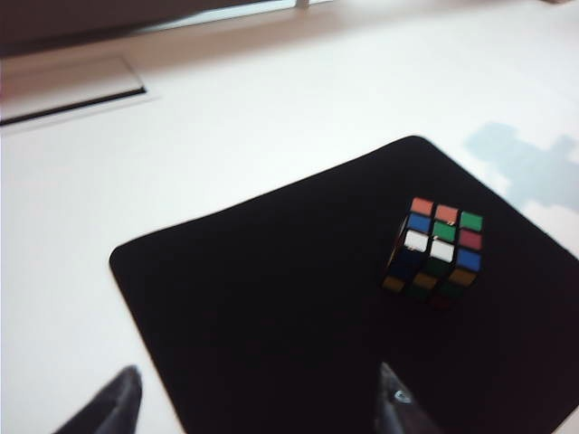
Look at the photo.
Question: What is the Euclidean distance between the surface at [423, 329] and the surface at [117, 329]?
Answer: I get 23 cm.

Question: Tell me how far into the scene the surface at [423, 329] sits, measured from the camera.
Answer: The depth is 32 cm.

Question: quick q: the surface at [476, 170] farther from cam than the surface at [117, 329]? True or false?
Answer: true

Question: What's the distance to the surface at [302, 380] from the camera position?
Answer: Maybe 28 cm.

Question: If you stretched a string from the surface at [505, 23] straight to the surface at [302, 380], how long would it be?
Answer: It comes to 75 cm.

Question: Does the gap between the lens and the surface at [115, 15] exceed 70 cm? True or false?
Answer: false

